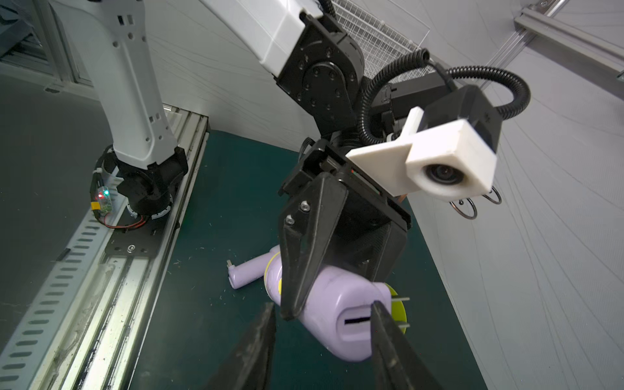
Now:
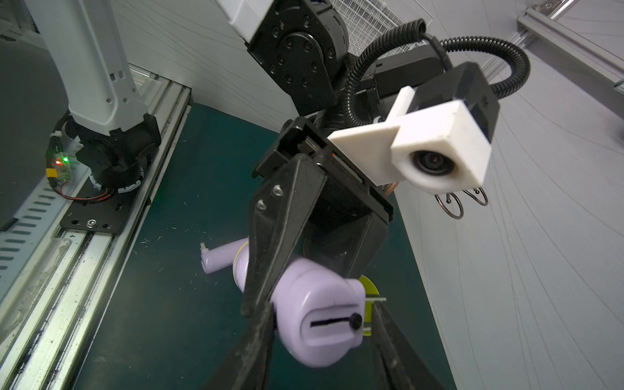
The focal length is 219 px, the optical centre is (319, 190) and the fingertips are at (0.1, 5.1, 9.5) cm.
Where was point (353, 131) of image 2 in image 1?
[370, 149]
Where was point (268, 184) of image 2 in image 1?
[295, 200]
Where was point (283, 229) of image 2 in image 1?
[313, 239]
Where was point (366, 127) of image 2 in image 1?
[381, 145]
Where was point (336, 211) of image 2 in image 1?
[357, 222]
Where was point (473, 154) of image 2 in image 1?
[479, 164]
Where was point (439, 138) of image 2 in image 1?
[448, 153]
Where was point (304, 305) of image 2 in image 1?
[337, 305]
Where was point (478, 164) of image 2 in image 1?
[485, 173]
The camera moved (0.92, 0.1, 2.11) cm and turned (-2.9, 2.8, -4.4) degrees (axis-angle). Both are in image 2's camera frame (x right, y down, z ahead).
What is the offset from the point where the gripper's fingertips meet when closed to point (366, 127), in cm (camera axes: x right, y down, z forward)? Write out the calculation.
In image 1: (381, 145)
Lens distortion: small
Without the rotation = (381, 145) rotated by (2.9, -2.8, 4.4) degrees = (374, 138)
Disparity in y = 138 - 127 = 11 px
Pixels from centre = 138 - 190 = -52 px
Depth = (focal length * move down - pixels from centre * move ahead) / disparity = (219 * 0.1 - (-52) * 2.11) / 11 = (21.9 - (-109.72)) / 11 = 131.62 / 11 = 12.0 cm
Right of the camera: about 2.5 cm
Down from the camera: about -3.2 cm
From the fingertips = (right, down, depth) - fingertips = (2.5, -3.2, 12.0) - (0.1, 5.1, 9.5) = (2.4, -8.3, 2.5) cm
Is that point where the fingertips would close? no
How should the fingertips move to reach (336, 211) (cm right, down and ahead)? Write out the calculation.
In image 1: (357, 222)
Lens distortion: small
Without the rotation = (357, 222) rotated by (2.9, -2.8, 4.4) degrees = (344, 213)
Disparity in x = 344 - 336 = 8 px, too small to triangulate
Depth: about 15.3 cm
Right of the camera = (x - centre x) * depth / focal length = (336 - 319) * 15.3 / 219 = 1.2 cm
Down from the camera = (y - centre y) * depth / focal length = (211 - 190) * 15.3 / 219 = 1.5 cm
From the fingertips = (right, down, depth) - fingertips = (1.2, 1.5, 15.3) - (0.1, 5.1, 9.5) = (1.1, -3.6, 5.8) cm
Is that point where the fingertips would close? no
